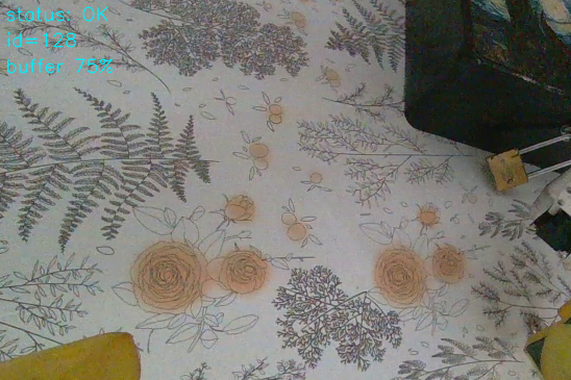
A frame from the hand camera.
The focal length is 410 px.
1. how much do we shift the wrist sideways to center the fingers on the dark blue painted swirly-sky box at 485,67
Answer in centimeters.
9.8 right
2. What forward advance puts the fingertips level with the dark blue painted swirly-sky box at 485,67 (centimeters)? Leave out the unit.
20.7
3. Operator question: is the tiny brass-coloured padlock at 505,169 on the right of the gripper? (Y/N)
Y.
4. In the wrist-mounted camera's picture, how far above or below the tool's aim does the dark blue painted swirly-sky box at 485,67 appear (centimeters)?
3.6 up
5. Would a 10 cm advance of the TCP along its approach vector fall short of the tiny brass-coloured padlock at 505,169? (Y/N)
Y.
